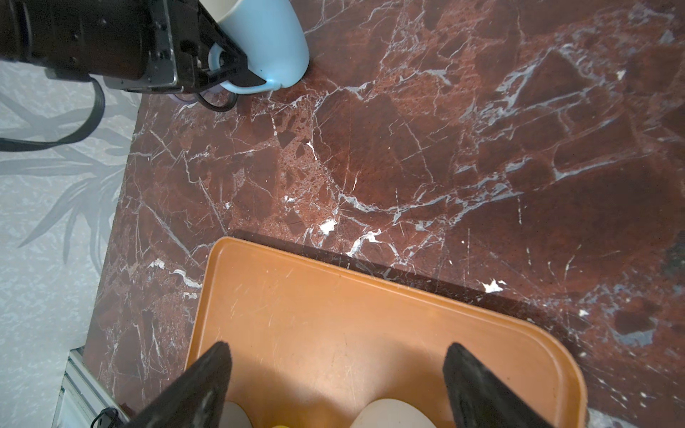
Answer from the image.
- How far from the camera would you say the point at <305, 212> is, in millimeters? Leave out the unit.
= 284
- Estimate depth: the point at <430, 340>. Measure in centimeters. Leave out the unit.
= 19.9
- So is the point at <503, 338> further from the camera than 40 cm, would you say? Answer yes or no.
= No.
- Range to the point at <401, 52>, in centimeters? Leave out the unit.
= 25.3
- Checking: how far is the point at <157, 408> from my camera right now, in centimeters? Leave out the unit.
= 6.4
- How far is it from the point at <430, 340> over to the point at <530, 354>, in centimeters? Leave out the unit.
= 6.6
